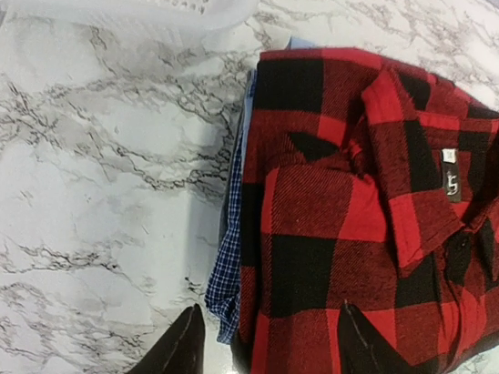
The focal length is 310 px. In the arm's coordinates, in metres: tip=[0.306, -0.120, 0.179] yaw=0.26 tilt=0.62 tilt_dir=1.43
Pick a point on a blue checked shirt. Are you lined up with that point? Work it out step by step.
Blue checked shirt: at (222, 292)
Going straight down, the gripper lands at: (246, 287)
Offset right in the image: about -0.004 m
Offset up in the image: about -0.024 m
Image right, in the arm's axes = (cos(yaw), sin(yaw)) = (cos(0.26), sin(0.26)) = (0.966, 0.257)
Image up, in the arm's axes = (-sin(yaw), cos(yaw)) = (-0.257, 0.966)
Move = offset right * image right + offset up * image up = -0.004 * (0.966, 0.257) + (-0.024) * (-0.257, 0.966) = (0.002, -0.024) m
New position = tip + move = (0.306, -0.120) + (0.002, -0.024) = (0.308, -0.144) m
Distance to move = sqrt(0.002^2 + (-0.024)^2) = 0.024 m
Lined up (within 0.02 m)? 0.024 >= 0.02, so no
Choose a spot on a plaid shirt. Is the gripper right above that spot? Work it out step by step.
Plaid shirt: at (396, 276)
Going straight down, the gripper lands at: (246, 287)
Offset right in the image: about 0.079 m
Offset up in the image: about -0.002 m
Image right, in the arm's axes = (cos(yaw), sin(yaw)) = (cos(0.26), sin(0.26)) = (0.966, 0.257)
Image up, in the arm's axes = (-sin(yaw), cos(yaw)) = (-0.257, 0.966)
Move = offset right * image right + offset up * image up = 0.079 * (0.966, 0.257) + (-0.002) * (-0.257, 0.966) = (0.077, 0.018) m
New position = tip + move = (0.306, -0.120) + (0.077, 0.018) = (0.383, -0.102) m
Distance to move = sqrt(0.077^2 + 0.018^2) = 0.079 m
Lined up (within 0.02 m)? 0.079 >= 0.02, so no
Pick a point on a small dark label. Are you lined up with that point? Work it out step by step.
Small dark label: at (451, 177)
Going straight down, the gripper lands at: (246, 287)
Offset right in the image: about 0.140 m
Offset up in the image: about 0.051 m
Image right, in the arm's axes = (cos(yaw), sin(yaw)) = (cos(0.26), sin(0.26)) = (0.966, 0.257)
Image up, in the arm's axes = (-sin(yaw), cos(yaw)) = (-0.257, 0.966)
Move = offset right * image right + offset up * image up = 0.140 * (0.966, 0.257) + 0.051 * (-0.257, 0.966) = (0.122, 0.085) m
New position = tip + move = (0.306, -0.120) + (0.122, 0.085) = (0.428, -0.035) m
Distance to move = sqrt(0.122^2 + 0.085^2) = 0.149 m
Lined up (within 0.02 m)? 0.149 >= 0.02, so no
